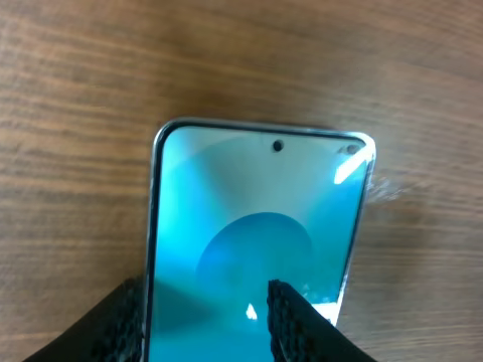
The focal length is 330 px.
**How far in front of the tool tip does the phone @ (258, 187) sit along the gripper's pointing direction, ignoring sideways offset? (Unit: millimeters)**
15 mm.

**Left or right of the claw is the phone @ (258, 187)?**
Right.

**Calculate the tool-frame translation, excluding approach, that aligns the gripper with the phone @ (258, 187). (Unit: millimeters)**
15 mm right, 29 mm up.

